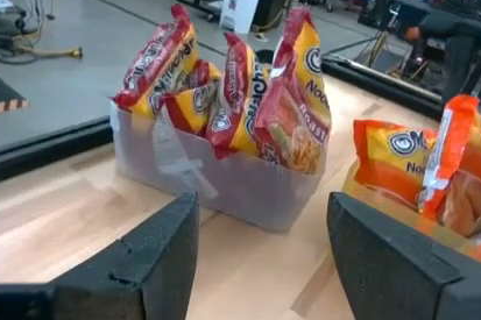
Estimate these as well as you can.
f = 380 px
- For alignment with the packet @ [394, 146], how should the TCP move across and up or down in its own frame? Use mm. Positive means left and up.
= -121, -51
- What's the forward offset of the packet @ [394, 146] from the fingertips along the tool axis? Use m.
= 0.189
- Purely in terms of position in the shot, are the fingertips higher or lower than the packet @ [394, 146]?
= lower
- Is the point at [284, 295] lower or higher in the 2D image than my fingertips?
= lower
